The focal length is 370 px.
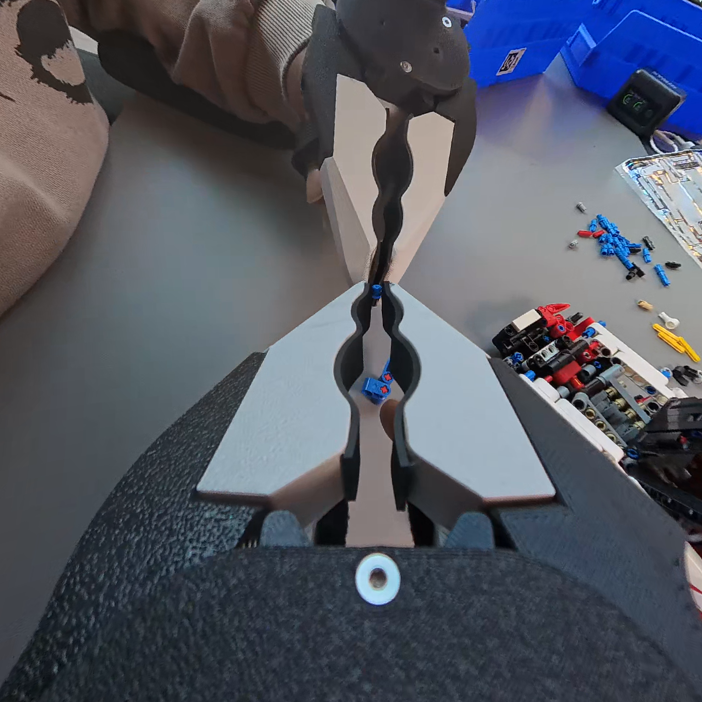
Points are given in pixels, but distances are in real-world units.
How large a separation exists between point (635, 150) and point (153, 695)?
2.159 feet

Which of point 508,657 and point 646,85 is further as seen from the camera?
point 646,85

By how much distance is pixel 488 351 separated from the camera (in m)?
0.251

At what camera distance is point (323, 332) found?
0.104m

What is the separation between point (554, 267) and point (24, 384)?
360mm

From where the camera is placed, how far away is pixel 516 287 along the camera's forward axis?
28.5 centimetres

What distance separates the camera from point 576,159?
1.322 ft

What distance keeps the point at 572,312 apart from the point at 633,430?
0.114m

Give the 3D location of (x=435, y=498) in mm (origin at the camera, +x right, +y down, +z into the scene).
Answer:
(16, 27, 72)

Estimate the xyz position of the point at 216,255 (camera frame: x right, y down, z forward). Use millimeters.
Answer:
(-84, -62, 237)

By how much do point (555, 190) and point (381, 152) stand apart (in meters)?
0.269

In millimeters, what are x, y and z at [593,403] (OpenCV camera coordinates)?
(147, 30, 215)

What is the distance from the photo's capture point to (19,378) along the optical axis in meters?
0.185

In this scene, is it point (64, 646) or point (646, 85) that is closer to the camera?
point (64, 646)

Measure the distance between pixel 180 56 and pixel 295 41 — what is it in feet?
0.296

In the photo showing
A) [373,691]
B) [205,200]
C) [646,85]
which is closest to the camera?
[373,691]

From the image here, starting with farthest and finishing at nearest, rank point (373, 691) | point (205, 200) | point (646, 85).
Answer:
point (646, 85), point (205, 200), point (373, 691)

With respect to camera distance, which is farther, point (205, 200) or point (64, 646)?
point (205, 200)

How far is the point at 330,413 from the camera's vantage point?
0.081m

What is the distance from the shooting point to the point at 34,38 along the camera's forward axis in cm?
19.9

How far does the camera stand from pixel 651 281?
33.0 cm

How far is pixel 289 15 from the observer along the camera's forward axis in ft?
0.723

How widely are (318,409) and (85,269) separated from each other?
0.657 feet
